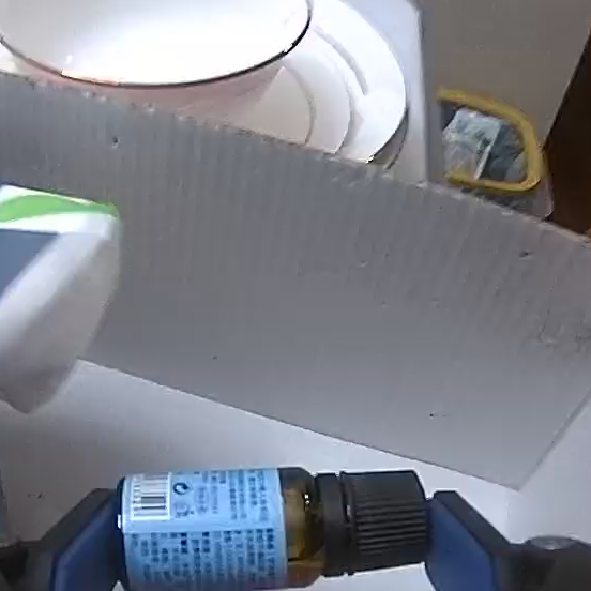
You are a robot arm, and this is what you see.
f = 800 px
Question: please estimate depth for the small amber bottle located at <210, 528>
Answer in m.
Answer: 0.134 m.

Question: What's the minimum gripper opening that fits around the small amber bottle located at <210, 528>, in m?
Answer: 0.021 m.

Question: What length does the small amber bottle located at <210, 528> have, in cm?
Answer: 5.4 cm.

